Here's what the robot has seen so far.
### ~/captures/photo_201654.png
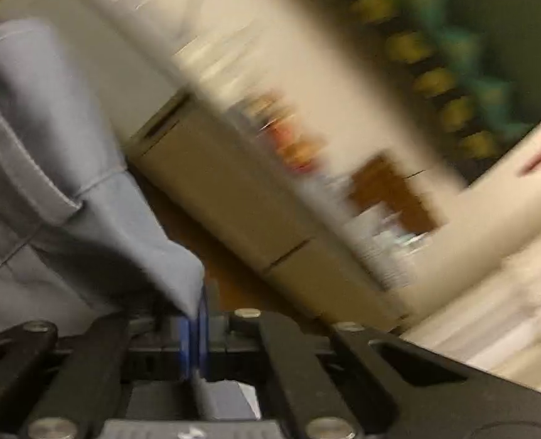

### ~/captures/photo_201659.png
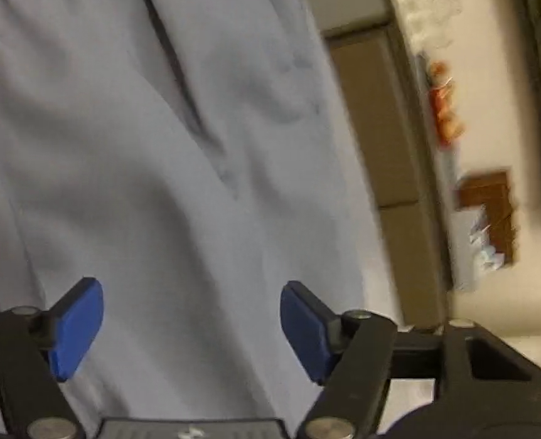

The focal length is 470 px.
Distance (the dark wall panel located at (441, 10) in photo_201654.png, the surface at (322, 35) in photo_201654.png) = 42 cm
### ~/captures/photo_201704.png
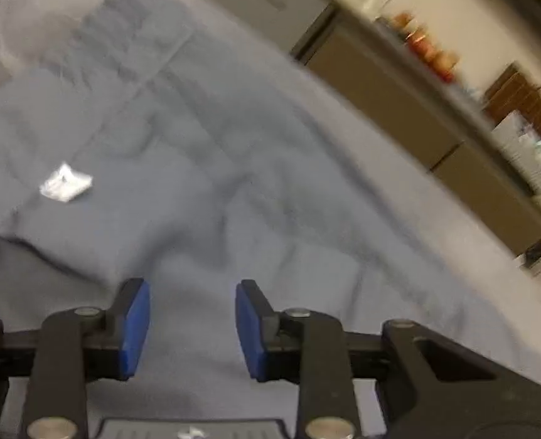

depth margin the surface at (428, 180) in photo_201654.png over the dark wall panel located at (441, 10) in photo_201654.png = 43 cm
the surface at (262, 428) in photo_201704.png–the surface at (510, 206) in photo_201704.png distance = 167 cm
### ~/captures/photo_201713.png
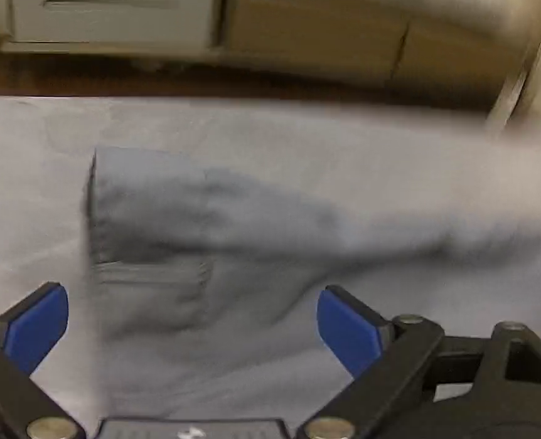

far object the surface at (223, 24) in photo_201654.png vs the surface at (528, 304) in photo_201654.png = the surface at (528, 304) in photo_201654.png
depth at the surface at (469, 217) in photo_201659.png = 155 cm
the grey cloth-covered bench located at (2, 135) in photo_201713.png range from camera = 38 cm
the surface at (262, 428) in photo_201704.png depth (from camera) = 6 cm
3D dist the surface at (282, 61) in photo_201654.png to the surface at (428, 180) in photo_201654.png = 74 cm
